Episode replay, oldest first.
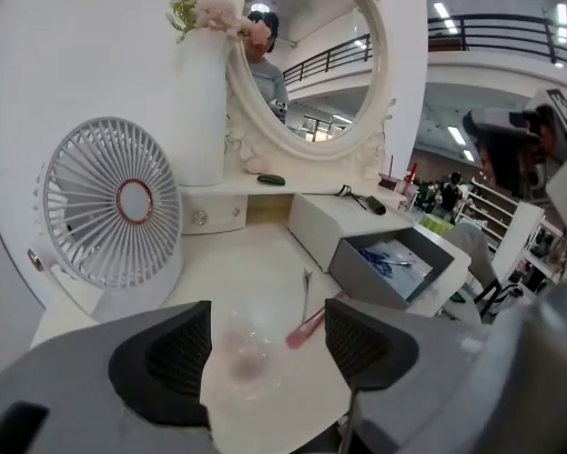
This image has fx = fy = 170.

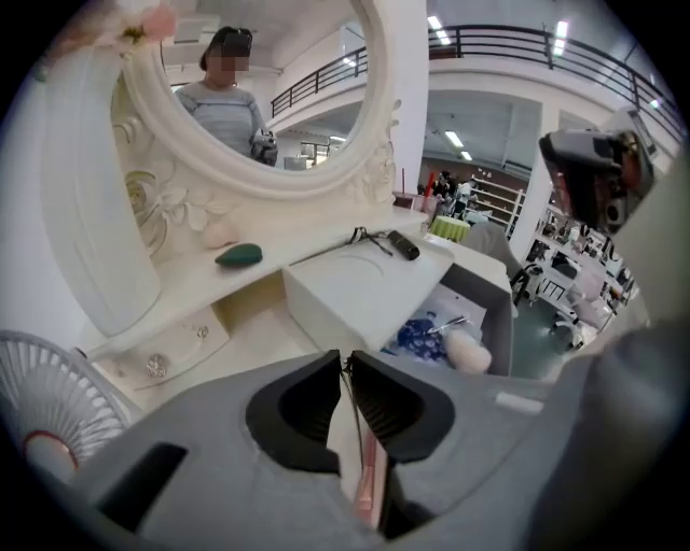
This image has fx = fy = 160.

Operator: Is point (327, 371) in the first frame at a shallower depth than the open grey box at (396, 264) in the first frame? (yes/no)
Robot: Yes
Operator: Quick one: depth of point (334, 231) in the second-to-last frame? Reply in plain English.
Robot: Seen from the camera, point (334, 231) in the second-to-last frame lies at a depth of 239 millimetres.
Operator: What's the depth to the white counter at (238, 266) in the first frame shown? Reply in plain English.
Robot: Relative to the camera, the white counter at (238, 266) in the first frame shown sits at a depth of 235 millimetres.
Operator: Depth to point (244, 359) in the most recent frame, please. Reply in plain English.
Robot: The distance from the camera to point (244, 359) in the most recent frame is 168 millimetres.
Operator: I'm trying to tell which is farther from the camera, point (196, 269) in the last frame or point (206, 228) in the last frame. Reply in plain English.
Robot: Of the two, point (196, 269) in the last frame and point (206, 228) in the last frame, the farther is point (206, 228) in the last frame.
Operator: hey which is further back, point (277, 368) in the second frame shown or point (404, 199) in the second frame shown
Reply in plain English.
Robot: In terms of distance to the camera, between point (277, 368) in the second frame shown and point (404, 199) in the second frame shown the larger belongs to point (404, 199) in the second frame shown.
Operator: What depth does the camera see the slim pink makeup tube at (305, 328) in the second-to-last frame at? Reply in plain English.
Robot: Along the camera's viewing axis, the slim pink makeup tube at (305, 328) in the second-to-last frame is 173 millimetres out.
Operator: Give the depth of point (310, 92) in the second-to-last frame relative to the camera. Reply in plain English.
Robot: Relative to the camera, point (310, 92) in the second-to-last frame sits at a depth of 3692 millimetres.
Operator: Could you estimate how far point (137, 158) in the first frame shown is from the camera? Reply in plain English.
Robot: The range from the camera to point (137, 158) in the first frame shown is 116 millimetres.
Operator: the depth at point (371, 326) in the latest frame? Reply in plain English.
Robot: The camera is separated from point (371, 326) in the latest frame by 135 millimetres.
